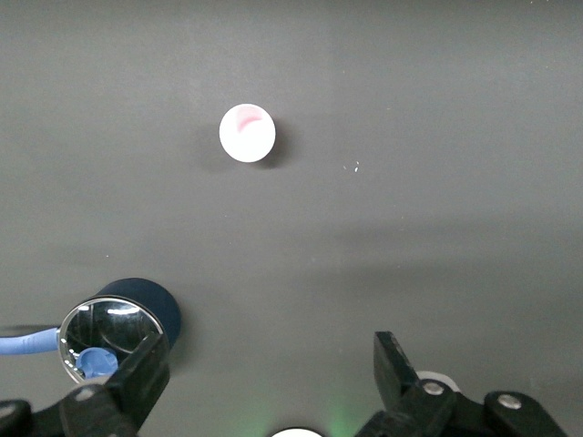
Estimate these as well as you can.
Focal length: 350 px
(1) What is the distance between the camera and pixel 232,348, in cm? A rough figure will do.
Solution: 65 centimetres
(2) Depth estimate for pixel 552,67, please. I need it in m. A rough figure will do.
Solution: 0.53 metres
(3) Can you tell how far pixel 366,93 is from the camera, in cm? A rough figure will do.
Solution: 54 centimetres
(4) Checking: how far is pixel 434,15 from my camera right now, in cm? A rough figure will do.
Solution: 51 centimetres
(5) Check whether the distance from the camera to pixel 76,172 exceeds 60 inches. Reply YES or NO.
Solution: NO
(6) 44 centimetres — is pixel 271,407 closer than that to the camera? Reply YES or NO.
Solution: NO
